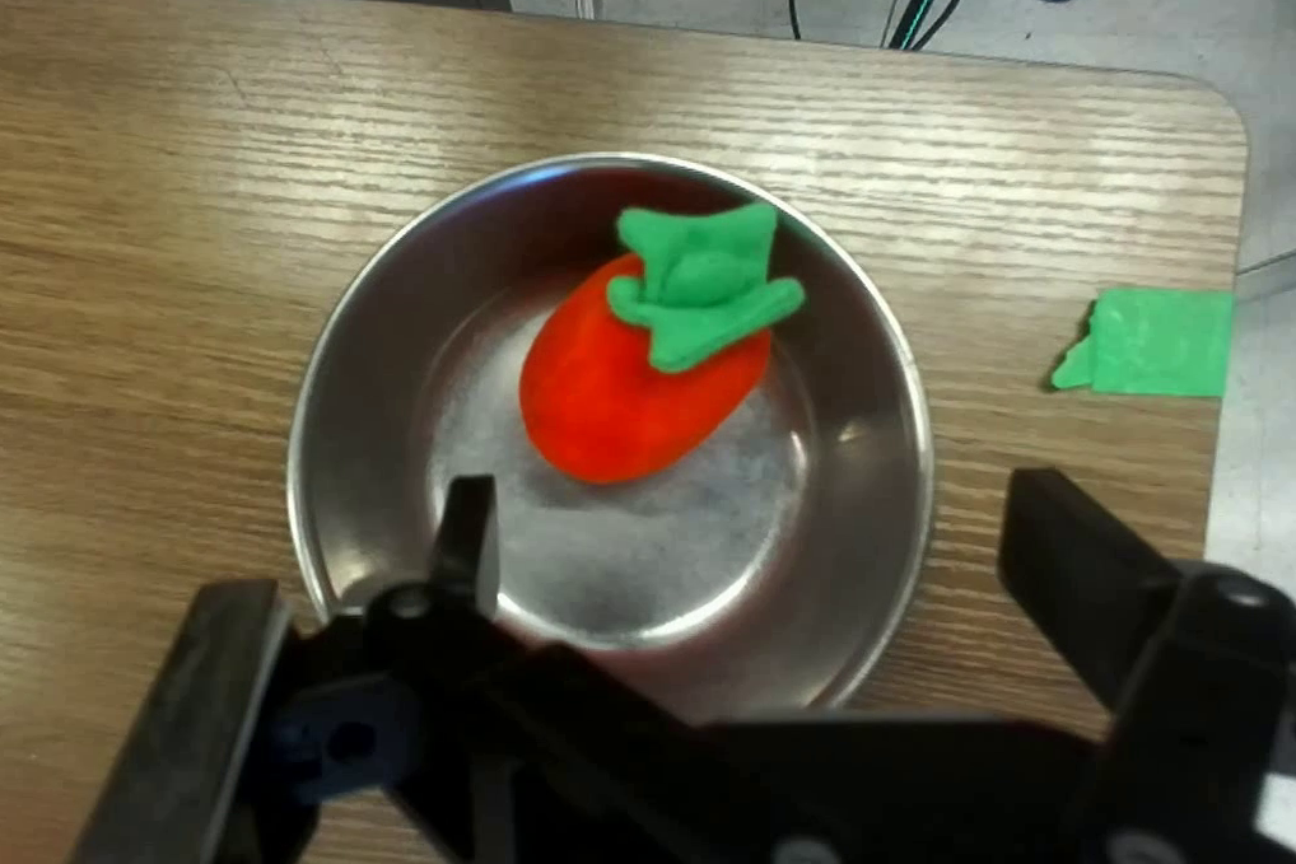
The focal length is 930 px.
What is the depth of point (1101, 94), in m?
0.220
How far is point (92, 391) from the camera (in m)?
0.235
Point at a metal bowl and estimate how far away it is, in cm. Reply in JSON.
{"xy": [719, 573], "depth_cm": 21.9}
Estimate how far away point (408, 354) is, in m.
0.206
